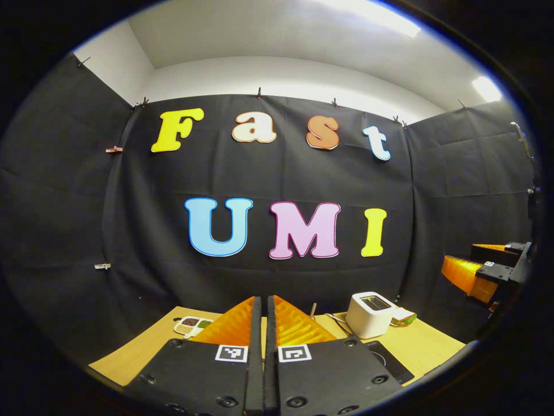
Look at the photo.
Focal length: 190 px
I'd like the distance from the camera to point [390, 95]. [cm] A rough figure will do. 127
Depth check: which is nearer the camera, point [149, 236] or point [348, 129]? point [149, 236]
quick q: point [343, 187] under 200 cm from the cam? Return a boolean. true
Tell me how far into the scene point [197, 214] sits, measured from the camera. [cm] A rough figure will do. 83
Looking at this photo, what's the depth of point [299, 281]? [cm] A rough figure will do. 87
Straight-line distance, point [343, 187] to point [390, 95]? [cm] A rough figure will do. 145
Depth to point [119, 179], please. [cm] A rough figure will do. 76
